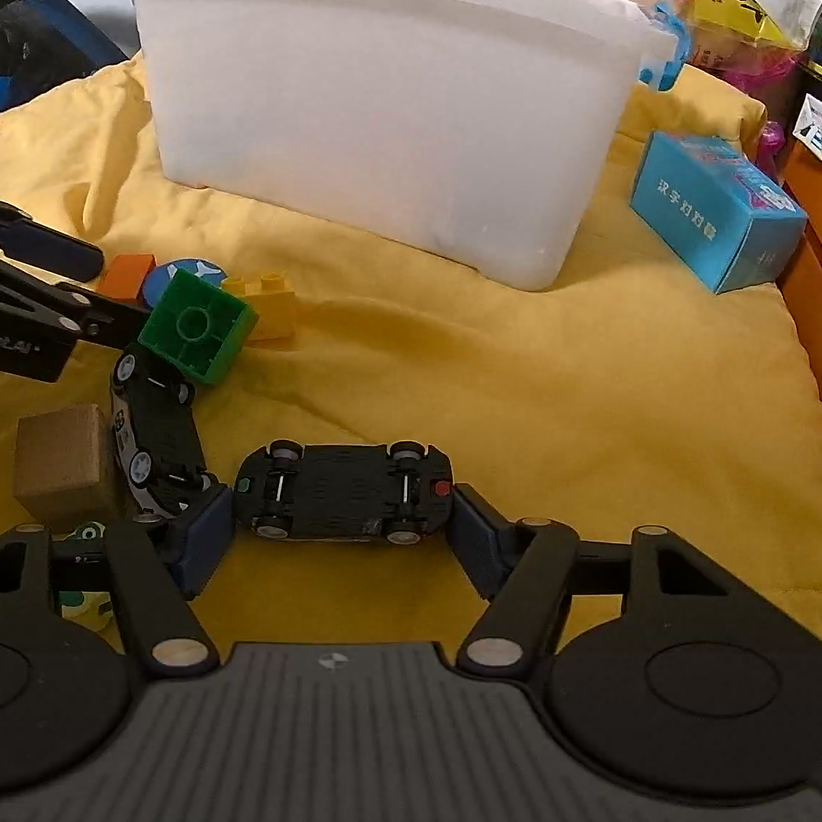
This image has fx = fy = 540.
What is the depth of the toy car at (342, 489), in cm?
14.8
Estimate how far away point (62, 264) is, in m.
0.22
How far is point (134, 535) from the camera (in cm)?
8.6
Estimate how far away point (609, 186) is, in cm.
34.1
